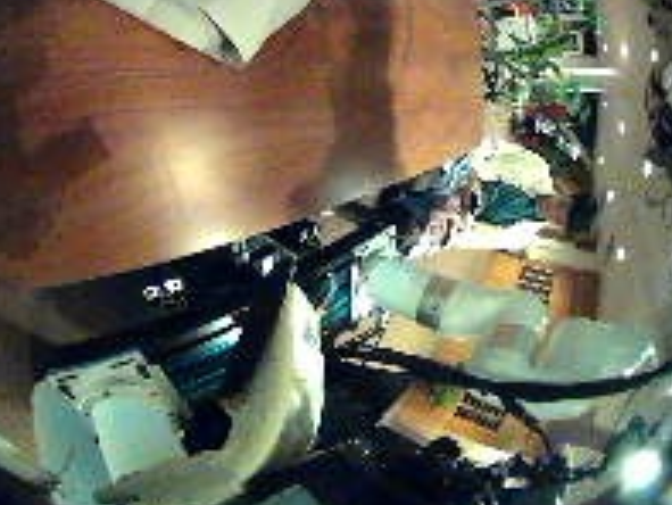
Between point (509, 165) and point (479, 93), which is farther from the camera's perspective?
point (509, 165)

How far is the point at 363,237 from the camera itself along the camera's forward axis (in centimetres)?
49.4

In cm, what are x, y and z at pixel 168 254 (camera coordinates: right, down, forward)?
(-13.3, 1.1, 19.2)

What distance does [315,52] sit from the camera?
0.683ft

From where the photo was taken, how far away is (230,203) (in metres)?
0.213

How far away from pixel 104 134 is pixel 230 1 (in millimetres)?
125

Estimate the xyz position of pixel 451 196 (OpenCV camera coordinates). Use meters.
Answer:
(0.408, -0.172, 0.862)

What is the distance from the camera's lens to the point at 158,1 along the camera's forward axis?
7.9cm

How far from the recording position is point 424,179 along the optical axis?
34.99 inches

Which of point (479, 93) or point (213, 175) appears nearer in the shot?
point (213, 175)

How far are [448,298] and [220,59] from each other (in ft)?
1.418

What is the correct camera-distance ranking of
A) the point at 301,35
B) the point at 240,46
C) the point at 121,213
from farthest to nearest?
1. the point at 301,35
2. the point at 121,213
3. the point at 240,46

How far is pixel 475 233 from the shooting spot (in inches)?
47.68

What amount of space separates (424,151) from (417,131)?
5.0cm

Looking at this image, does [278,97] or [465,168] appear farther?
[465,168]

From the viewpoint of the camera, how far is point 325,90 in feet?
0.777

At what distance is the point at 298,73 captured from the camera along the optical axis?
8.09 inches

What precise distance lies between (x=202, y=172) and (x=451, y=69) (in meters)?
0.565

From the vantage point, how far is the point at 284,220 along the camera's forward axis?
265 millimetres

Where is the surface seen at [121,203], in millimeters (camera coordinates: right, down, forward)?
(-153, -22, 149)

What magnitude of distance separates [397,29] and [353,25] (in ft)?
0.367

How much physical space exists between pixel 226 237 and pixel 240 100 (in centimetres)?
12.2

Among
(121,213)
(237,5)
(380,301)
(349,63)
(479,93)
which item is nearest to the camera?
(237,5)
